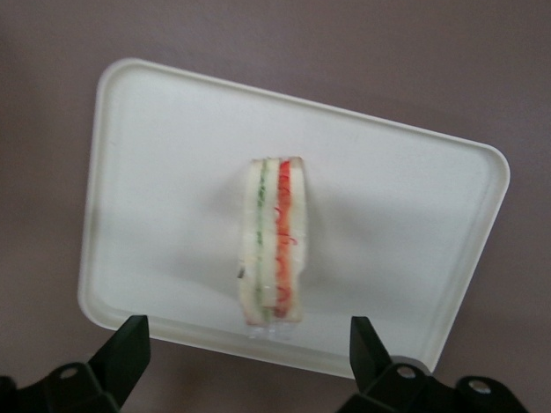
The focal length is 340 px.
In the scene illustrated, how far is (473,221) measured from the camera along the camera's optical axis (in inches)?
12.97

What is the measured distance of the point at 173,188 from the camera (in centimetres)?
32.8

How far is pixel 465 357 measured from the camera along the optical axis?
14.37 inches

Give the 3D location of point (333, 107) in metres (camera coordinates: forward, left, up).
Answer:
(0.306, -0.051, 0.088)

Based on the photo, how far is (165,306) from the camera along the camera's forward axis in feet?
1.172

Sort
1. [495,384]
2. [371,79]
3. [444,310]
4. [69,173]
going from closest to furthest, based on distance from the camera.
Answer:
[495,384] → [371,79] → [69,173] → [444,310]

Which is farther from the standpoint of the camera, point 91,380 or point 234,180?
point 234,180

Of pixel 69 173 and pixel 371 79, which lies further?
pixel 69 173

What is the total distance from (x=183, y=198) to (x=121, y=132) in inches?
3.26

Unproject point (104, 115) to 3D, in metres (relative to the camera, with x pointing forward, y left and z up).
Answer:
(0.313, 0.157, 0.083)

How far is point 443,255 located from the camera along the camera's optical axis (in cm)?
33.8

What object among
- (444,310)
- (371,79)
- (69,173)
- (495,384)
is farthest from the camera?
(444,310)

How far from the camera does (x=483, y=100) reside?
0.305 meters

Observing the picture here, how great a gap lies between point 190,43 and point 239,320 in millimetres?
273

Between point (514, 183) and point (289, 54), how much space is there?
244mm

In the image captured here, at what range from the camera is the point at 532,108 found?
0.306m

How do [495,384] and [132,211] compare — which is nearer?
[495,384]

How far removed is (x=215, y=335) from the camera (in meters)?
0.363

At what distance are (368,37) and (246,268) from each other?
0.222 metres

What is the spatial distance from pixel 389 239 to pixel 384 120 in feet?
0.375

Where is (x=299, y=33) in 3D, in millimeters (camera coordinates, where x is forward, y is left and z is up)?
(297, -21, 150)

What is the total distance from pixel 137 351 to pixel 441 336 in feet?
1.072

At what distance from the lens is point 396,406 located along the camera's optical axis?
0.283 feet
